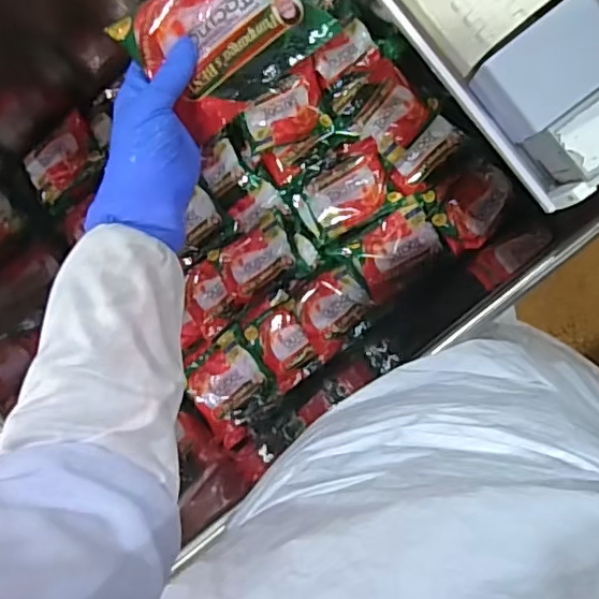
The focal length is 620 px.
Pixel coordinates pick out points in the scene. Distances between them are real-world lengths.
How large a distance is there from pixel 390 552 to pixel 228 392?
0.849 m

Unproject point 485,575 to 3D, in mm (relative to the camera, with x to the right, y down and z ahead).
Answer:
(66, 94, 228)

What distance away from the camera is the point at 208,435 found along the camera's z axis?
42.54 inches

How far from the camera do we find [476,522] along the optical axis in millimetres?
251

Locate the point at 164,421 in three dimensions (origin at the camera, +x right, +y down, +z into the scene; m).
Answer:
(-0.083, 0.072, 0.401)

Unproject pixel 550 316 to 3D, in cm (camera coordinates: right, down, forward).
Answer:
(50.6, 2.5, 124.9)

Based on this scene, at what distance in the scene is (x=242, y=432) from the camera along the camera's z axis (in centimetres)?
107.8

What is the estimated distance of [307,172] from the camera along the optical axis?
1012 mm

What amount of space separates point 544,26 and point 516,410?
0.275 metres

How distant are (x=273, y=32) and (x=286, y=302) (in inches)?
24.55

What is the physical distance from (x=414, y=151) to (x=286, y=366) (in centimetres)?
40.6

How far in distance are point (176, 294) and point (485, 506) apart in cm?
26.2

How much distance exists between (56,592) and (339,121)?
848 millimetres

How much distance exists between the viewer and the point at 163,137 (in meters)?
0.450

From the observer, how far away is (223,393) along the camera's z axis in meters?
1.062

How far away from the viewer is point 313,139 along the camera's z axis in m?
1.001

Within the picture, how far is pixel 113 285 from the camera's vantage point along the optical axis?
1.361 ft

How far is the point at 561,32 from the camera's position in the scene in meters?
0.426
